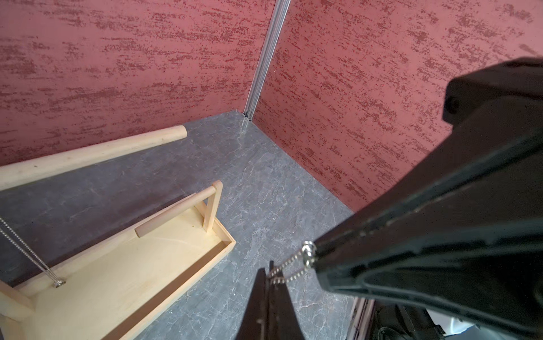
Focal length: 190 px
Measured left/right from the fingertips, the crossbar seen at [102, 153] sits 7.0 inches left.
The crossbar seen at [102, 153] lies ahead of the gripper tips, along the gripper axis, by 5.0 inches.
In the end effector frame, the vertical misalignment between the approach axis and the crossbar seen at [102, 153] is 0.4 inches up.
